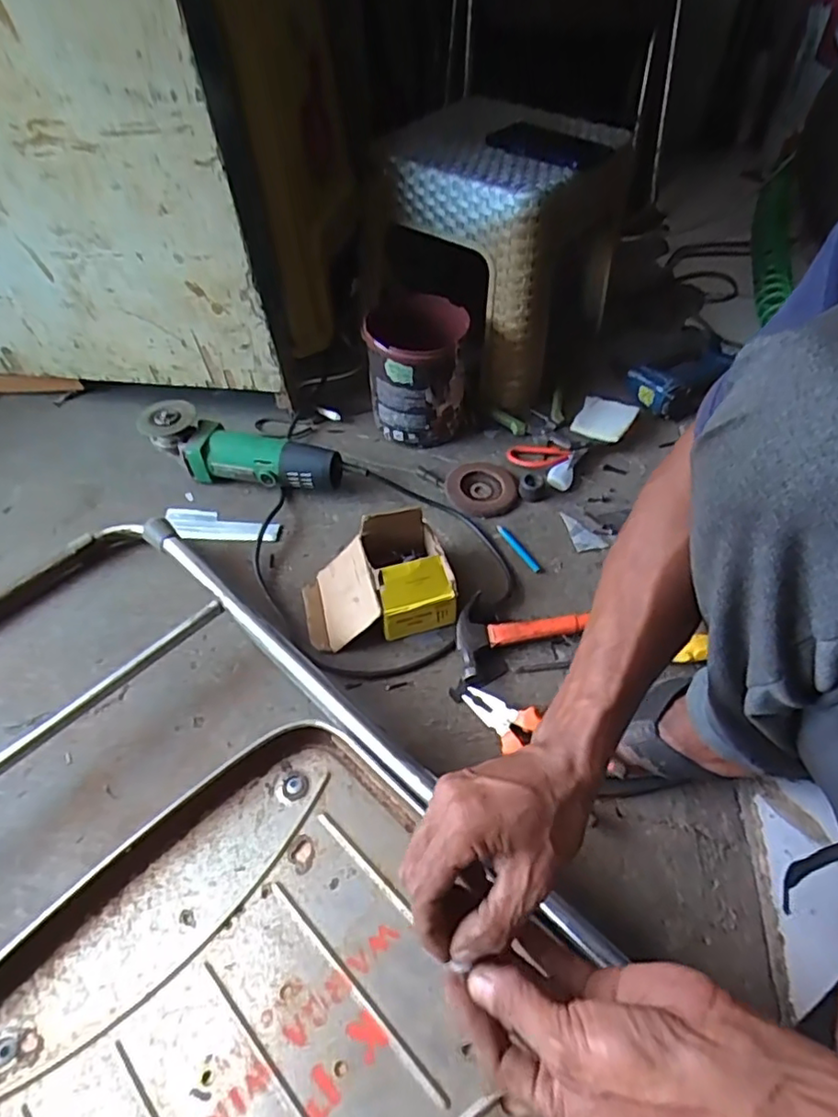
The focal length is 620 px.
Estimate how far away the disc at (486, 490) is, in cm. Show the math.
Edge pixels: (444, 489), (517, 489)
Physical span ~ 9.7 cm
Apparent span = 517 - 444 = 73 px
Depth = focal length * physical span / apparent span = 620 * 9.7 / 73 = 82.4 cm
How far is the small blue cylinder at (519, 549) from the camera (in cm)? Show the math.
Edge pixels: (498, 525), (541, 573)
Physical span ~ 7.9 cm
Apparent span = sqrt((541 - 498)**2 + (573 - 525)**2) = 64 px
Depth = focal length * physical span / apparent span = 620 * 7.9 / 64 = 76.5 cm
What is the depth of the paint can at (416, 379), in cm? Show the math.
Edge pixels: (415, 293), (415, 447)
Physical span ~ 21.3 cm
Apparent span = 447 - 293 = 154 px
Depth = focal length * physical span / apparent span = 620 * 21.3 / 154 = 85.8 cm
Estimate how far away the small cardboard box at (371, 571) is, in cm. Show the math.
Edge pixels: (302, 599), (452, 569)
Physical span ~ 16.8 cm
Apparent span = sqrt((452 - 302)**2 + (599 - 569)**2) = 153 px
Depth = focal length * physical span / apparent span = 620 * 16.8 / 153 = 68.1 cm
